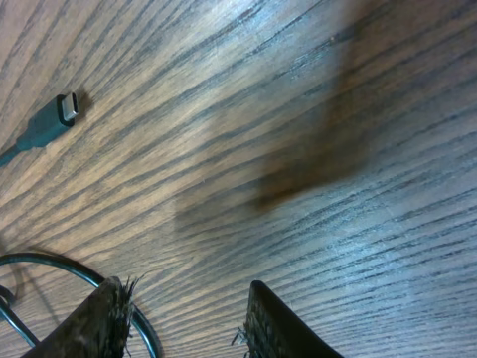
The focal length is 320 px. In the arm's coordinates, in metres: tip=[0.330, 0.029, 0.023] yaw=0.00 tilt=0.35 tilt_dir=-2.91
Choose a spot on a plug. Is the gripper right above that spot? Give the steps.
Plug: pixel (52, 120)
Where the gripper would land: (221, 231)
Gap right in the picture ≈ -0.062 m
Gap up in the picture ≈ 0.039 m
Picture right, in the arm's axes = (cos(yaw), sin(yaw)) = (cos(0.00), sin(0.00)) = (1.000, 0.000)
Picture up, in the arm's axes = (-sin(yaw), cos(yaw)) = (0.000, 1.000)
Move = gap right * picture right + gap up * picture up = -0.062 * (1.000, 0.000) + 0.039 * (0.000, 1.000) = (-0.062, 0.039) m
Target = tip + move = (0.330, 0.029) + (-0.062, 0.039) = (0.268, 0.068) m
Length of the move = sqrt((-0.062)^2 + 0.039^2) = 0.073 m
Lined up (within 0.02 m)? 0.073 >= 0.02, so no
